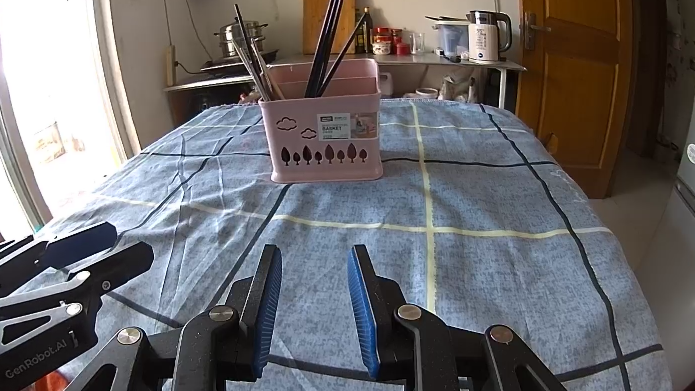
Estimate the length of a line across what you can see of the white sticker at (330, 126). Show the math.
Actual span ≈ 3.8 cm
Edges: (318, 127), (350, 125)
Span in pixels = √((350 - 318)² + (127 - 125)²) = 32 px
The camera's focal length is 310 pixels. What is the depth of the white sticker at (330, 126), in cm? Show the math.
Distance = focal length · actual span / span in pixels = 310 · 3.8 / 32 = 36.8 cm
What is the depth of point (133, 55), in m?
1.306
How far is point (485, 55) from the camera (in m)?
1.093
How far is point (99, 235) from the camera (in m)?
0.166
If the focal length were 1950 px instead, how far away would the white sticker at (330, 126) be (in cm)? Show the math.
Distance = focal length · actual span / span in pixels = 1950 · 3.8 / 32 = 231.6 cm
